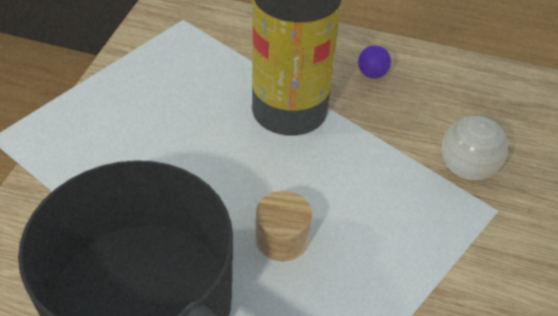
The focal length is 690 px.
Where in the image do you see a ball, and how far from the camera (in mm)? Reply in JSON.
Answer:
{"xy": [374, 61], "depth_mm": 808}

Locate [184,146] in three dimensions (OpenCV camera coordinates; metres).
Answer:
(-0.103, -0.013, 0.753)

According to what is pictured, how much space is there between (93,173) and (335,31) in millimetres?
273

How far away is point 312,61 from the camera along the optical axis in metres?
0.693

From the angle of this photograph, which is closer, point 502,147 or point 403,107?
point 502,147

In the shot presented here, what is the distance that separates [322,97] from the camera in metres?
0.745

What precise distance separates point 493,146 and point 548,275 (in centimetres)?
13.5

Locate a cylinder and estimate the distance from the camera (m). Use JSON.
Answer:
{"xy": [282, 225], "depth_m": 0.633}

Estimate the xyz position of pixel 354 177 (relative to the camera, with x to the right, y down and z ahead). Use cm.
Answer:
(8.0, 2.1, 73.2)

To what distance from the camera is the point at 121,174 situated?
2.028ft

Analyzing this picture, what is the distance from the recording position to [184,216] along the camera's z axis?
2.138 feet

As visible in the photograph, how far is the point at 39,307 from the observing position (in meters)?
0.511

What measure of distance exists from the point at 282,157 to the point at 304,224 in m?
0.130

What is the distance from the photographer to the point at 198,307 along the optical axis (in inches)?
20.33

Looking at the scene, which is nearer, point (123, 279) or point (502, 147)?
point (123, 279)

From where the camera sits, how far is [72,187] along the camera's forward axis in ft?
1.963

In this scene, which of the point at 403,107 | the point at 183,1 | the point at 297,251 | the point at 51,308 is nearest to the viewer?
the point at 51,308

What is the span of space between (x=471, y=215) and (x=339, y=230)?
5.50 inches

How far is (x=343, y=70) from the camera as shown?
0.846m

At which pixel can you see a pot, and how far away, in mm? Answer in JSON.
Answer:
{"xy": [140, 277], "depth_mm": 637}
